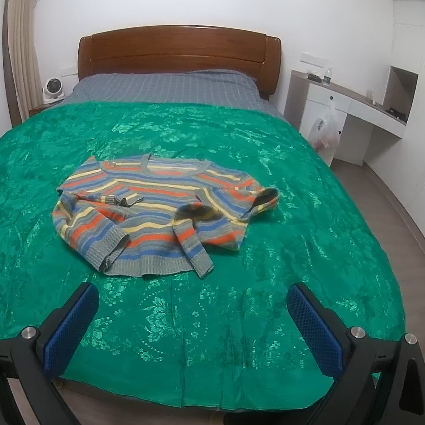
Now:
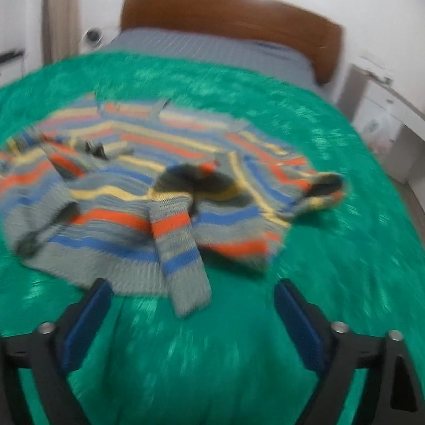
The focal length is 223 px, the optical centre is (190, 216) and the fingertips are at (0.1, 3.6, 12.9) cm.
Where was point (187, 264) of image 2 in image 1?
[199, 252]
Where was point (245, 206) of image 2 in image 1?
[219, 219]
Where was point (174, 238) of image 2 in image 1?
[190, 241]
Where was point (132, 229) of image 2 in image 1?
[167, 241]
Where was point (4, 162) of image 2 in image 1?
[65, 218]
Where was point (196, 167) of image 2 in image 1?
[192, 205]
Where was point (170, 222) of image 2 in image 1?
[186, 234]
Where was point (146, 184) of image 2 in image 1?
[166, 218]
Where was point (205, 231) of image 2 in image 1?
[203, 235]
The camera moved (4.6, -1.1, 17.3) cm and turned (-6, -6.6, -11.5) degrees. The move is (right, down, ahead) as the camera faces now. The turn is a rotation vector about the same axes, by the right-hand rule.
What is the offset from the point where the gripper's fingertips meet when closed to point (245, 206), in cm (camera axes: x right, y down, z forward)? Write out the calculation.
Match in image 1: (219, 219)
Lens distortion: small
With the camera's turn undone = (219, 219) rotated by (6, 6.6, 11.5) degrees = (247, 204)
Shift in x = 247 - 245 = 2 px, too small to triangulate
Estimated depth ≈ 18.4 cm
Right of the camera = (x - centre x) × depth / focal length = (245 - 190) × 18.4 / 223 = 4.5 cm
Down from the camera = (y - centre y) × depth / focal length = (206 - 216) × 18.4 / 223 = -0.8 cm
From the fingertips = (right, down, depth) - fingertips = (4.5, -0.8, 18.4) - (0.1, 3.6, 12.9) = (4.4, -4.4, 5.5) cm
Between the fingers? no
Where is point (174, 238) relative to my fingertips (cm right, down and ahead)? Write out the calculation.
Match in image 1: (190, 241)
Lens distortion: small
With the camera's turn undone = (190, 241) rotated by (6, 6.6, 11.5) degrees = (213, 220)
Shift in x = 213 - 174 = 39 px
Pixels from centre = 213 - 190 = 23 px
Depth = (focal length × move right - pixels from centre × move ahead) / shift = (223 × 4.6 - 23 × 17.3) / 39 = (1025.8 - 397.9) / 39 = 627.9 / 39 = 16.1 cm
Right of the camera = (x - centre x) × depth / focal length = (174 - 190) × 16.1 / 223 = -1.2 cm
Down from the camera = (y - centre y) × depth / focal length = (238 - 216) × 16.1 / 223 = 1.6 cm
From the fingertips = (right, down, depth) - fingertips = (-1.2, 1.6, 16.1) - (0.1, 3.6, 12.9) = (-1.3, -2.0, 3.2) cm
Between the fingers? no
